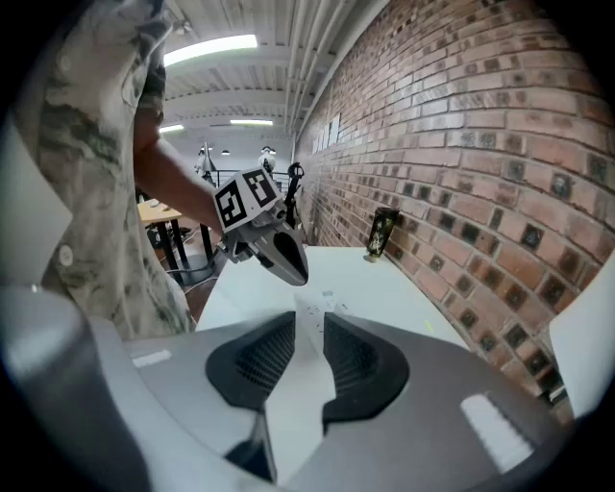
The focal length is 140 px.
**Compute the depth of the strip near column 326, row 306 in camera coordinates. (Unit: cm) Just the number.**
31.6

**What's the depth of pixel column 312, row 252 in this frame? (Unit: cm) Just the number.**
53.3

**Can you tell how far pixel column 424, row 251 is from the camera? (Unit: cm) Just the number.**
39.3

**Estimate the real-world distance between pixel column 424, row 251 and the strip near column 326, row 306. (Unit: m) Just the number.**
0.357

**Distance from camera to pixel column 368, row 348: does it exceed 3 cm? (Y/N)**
Y

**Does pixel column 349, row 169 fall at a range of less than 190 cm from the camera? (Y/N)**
Y

